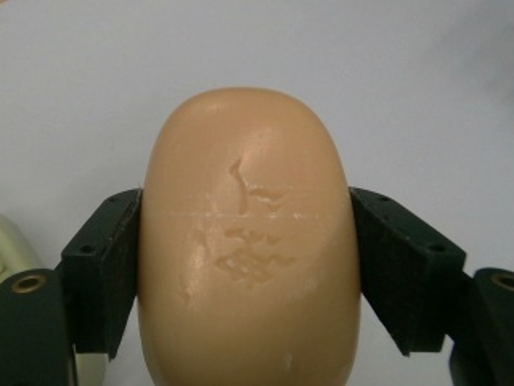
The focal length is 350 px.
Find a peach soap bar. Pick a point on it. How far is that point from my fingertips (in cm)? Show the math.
Where the fingertips would meet: pixel (240, 213), depth ≈ 11.2 cm
Peach soap bar: pixel (249, 277), depth ≈ 7.4 cm
Ahead = object depth − fingertip depth = 7.4 − 11.2 = -3.8 cm
Right of the fingertips ≈ -0.2 cm
Down from the fingertips ≈ 1.1 cm
Straight-line distance = √(ahead² + right² + down²) = √((-3.8)² + (-0.2)² + 1.1²) = 4.0 cm
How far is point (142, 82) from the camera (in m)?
0.255
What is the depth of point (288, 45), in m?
0.275
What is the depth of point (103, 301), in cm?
6.8
